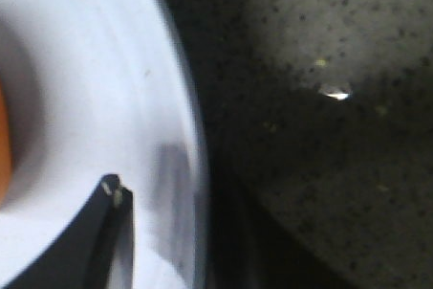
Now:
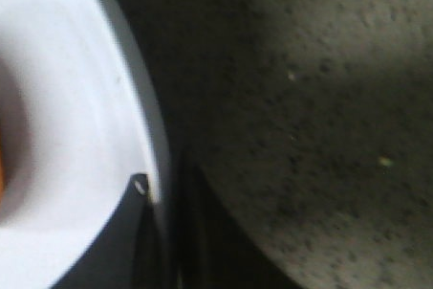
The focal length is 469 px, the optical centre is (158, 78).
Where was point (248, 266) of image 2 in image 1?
on the gripper
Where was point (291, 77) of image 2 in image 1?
out of view
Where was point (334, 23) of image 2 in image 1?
out of view
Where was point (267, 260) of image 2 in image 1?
on the gripper
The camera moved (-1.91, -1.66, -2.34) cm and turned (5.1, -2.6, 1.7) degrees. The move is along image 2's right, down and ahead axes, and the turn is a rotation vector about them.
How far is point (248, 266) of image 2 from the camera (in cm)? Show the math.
Same point in image 1: it moves with the camera, so can't triangulate
Depth ≈ 7.4 cm
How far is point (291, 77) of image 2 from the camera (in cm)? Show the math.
Same point in image 1: out of view, so can't triangulate
Depth ≈ 14.5 cm
